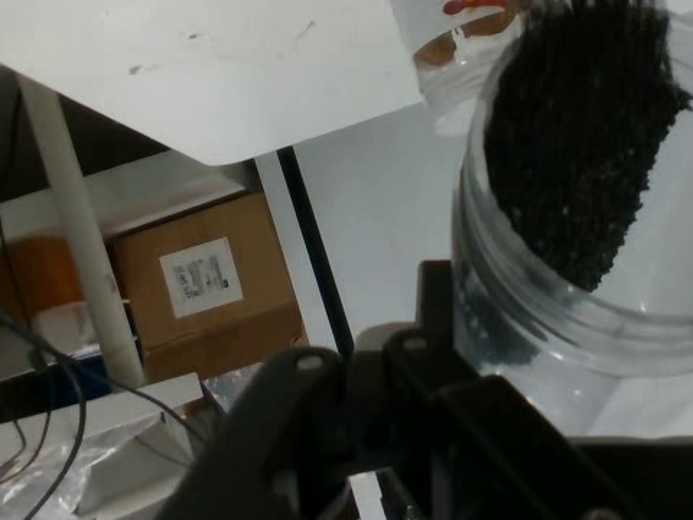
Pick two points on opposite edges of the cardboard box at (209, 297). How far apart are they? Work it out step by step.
Actual size ≈ 24.1 cm
Endpoints: (184, 216), (231, 368)
Size in pixels = √((231 - 184)² + (368 - 216)²) = 159 px
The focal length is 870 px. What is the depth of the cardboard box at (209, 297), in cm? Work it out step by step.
Distance from the camera = focal length · actual size / size in pixels = 870 · 24.1 / 159 = 131.9 cm
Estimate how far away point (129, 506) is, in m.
2.303
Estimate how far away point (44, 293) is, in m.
1.175
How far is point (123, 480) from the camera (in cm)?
231.9
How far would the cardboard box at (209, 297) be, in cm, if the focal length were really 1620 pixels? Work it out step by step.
Distance from the camera = focal length · actual size / size in pixels = 1620 · 24.1 / 159 = 245.5 cm
